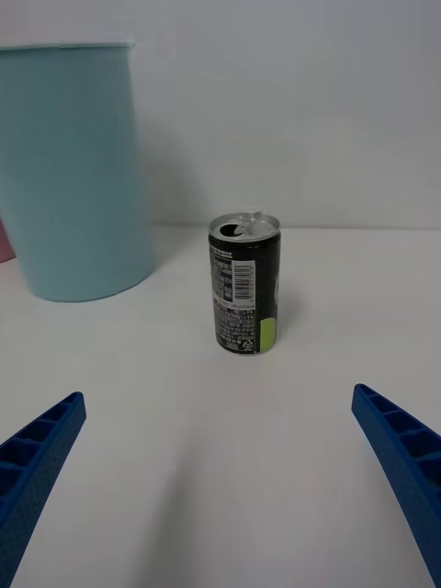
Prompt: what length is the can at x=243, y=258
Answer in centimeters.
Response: Approx. 11 cm

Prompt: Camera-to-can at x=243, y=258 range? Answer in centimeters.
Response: Approx. 24 cm

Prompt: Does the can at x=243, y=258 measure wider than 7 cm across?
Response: No

